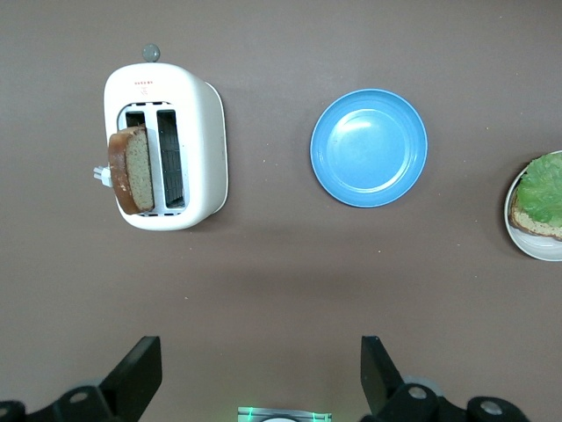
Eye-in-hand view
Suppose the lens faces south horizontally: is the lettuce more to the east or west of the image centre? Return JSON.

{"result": "west"}

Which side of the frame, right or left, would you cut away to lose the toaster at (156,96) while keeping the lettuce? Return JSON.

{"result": "left"}

